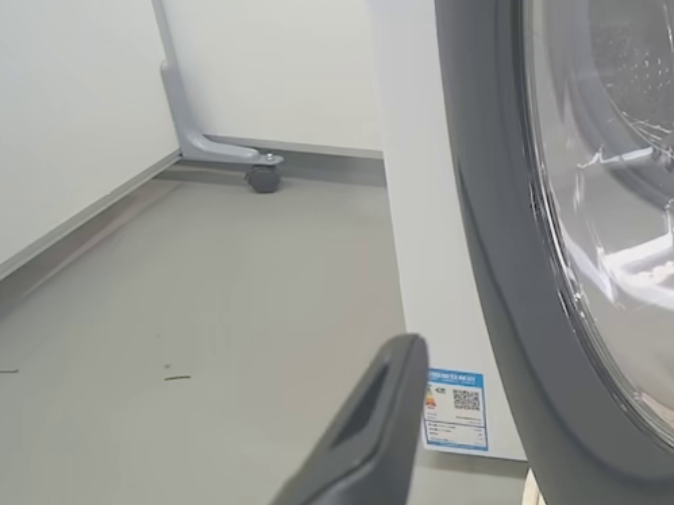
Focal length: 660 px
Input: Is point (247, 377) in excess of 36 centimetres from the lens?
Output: yes
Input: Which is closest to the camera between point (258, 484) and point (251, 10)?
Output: Out of point (258, 484) and point (251, 10), closest to the camera is point (258, 484).
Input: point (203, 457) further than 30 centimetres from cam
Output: yes
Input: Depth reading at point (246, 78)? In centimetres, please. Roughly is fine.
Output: From the viewpoint of this photo, point (246, 78) is 113 centimetres away.
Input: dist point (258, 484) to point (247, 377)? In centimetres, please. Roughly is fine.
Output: The straight-line distance between point (258, 484) and point (247, 377) is 13 centimetres.
